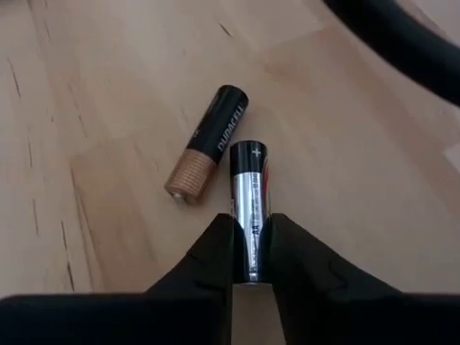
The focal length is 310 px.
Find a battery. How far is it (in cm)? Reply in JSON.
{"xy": [202, 154], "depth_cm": 10.7}
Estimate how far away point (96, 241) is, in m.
0.109
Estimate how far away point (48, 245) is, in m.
0.109
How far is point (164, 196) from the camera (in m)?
0.116
